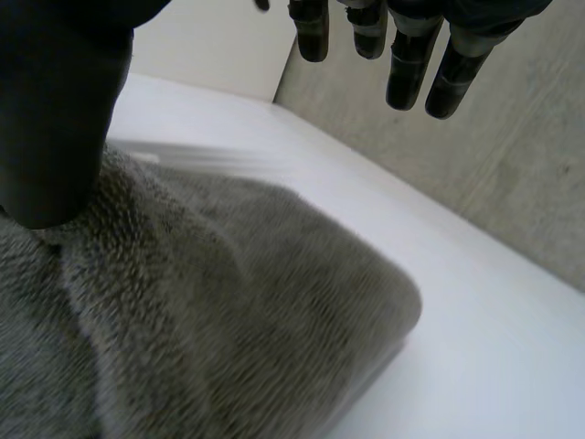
(1) distance camera the spot at (494, 232)
Give it in mm. Digits only.
Solution: 632
(2) What distance is there between the spot at (531, 198) and the spot at (154, 73), in mm? Digits only.
Solution: 731
(3) what is distance of the spot at (313, 132) to the camera
Give it in mm. Digits only.
Solution: 836
(4) What's the camera depth reading for the spot at (154, 73), in mm? Digits only.
Solution: 722
